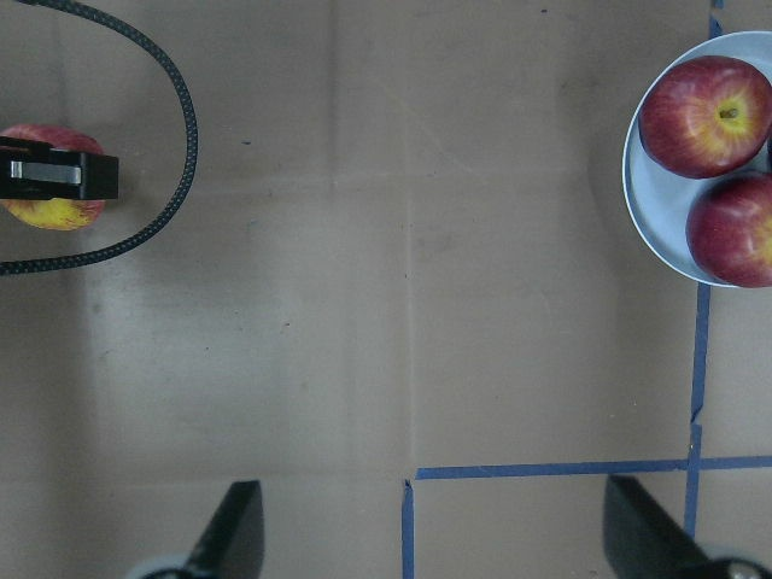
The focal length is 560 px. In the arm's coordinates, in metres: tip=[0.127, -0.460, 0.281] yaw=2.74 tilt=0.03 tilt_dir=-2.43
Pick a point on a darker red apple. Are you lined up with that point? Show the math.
Darker red apple: pixel (706, 113)
Going straight down, the gripper lands at: (403, 335)
Offset right in the image ≈ 0.189 m
Offset up in the image ≈ 0.149 m
Image right, in the arm's axes = (cos(yaw), sin(yaw)) = (cos(2.74), sin(2.74)) = (-0.920, 0.391)
Image up, in the arm's axes = (-sin(yaw), cos(yaw)) = (-0.391, -0.920)
Move = offset right × image right + offset up × image up = 0.189 × (-0.920, 0.391) + 0.149 × (-0.391, -0.920) = (-0.232, -0.063) m
Goal = tip + move = (0.127, -0.460) + (-0.232, -0.063) = (-0.105, -0.523) m
Length of the move = √((-0.232)² + (-0.063)²) = 0.240 m
Lined up (within 0.02 m)? 0.240 ≥ 0.02, so no
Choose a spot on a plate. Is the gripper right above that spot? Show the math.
Plate: pixel (660, 198)
Going straight down, the gripper lands at: (403, 335)
Offset right in the image ≈ 0.194 m
Offset up in the image ≈ 0.102 m
Image right, in the arm's axes = (cos(yaw), sin(yaw)) = (cos(2.74), sin(2.74)) = (-0.920, 0.391)
Image up, in the arm's axes = (-sin(yaw), cos(yaw)) = (-0.391, -0.920)
Move = offset right × image right + offset up × image up = 0.194 × (-0.920, 0.391) + 0.102 × (-0.391, -0.920) = (-0.218, -0.018) m
Goal = tip + move = (0.127, -0.460) + (-0.218, -0.018) = (-0.091, -0.478) m
Length of the move = √((-0.218)² + (-0.018)²) = 0.219 m
Lined up (within 0.02 m)? 0.219 ≥ 0.02, so no
